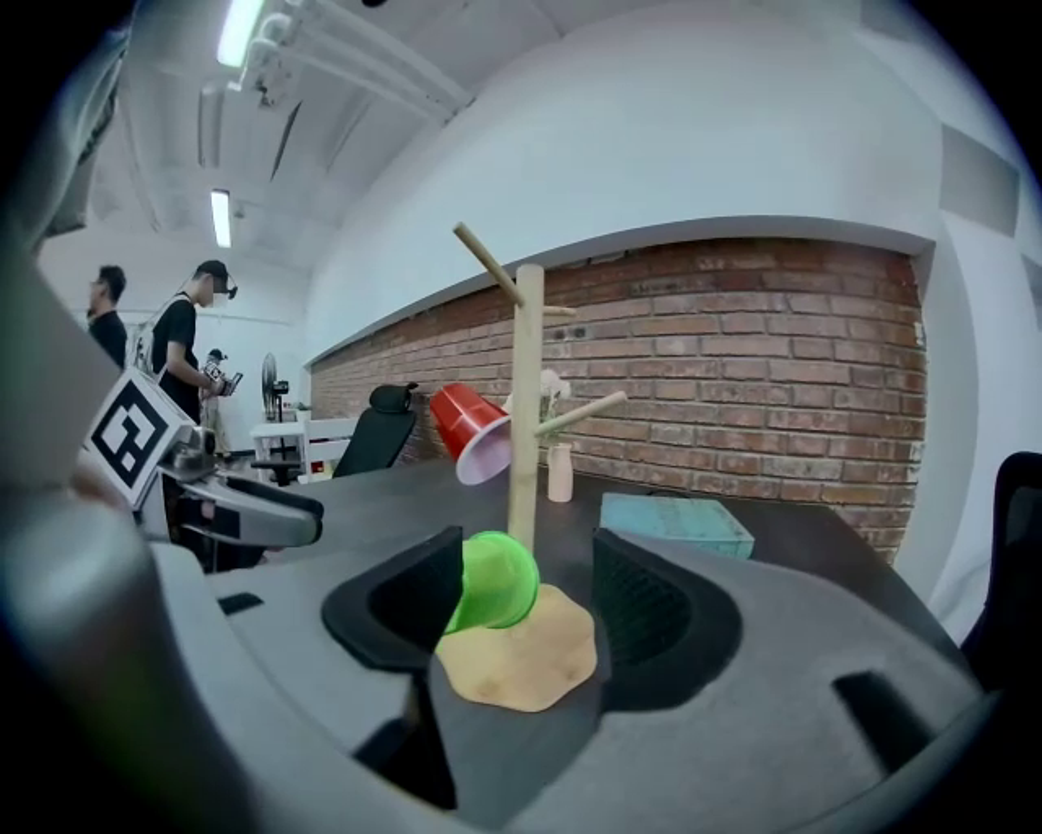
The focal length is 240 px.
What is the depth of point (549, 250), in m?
0.647
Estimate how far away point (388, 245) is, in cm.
128.1
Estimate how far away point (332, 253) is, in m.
2.353
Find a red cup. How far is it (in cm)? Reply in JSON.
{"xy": [472, 427], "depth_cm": 18.0}
